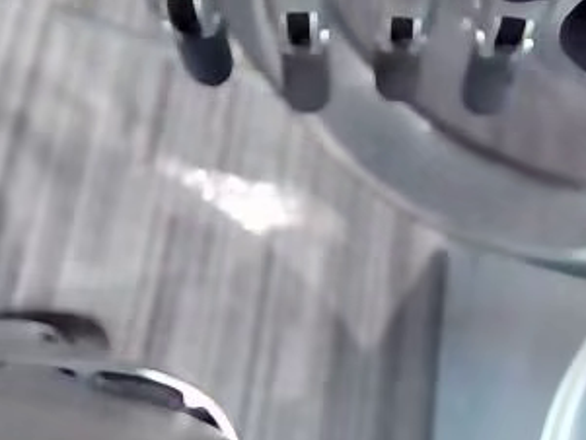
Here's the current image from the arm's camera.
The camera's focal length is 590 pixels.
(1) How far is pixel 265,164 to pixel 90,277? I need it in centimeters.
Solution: 21.8 cm
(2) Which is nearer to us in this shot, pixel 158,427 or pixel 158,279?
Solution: pixel 158,427
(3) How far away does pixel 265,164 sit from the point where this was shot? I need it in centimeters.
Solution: 66.5 cm
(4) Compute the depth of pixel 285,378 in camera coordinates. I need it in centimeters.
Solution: 62.2 cm
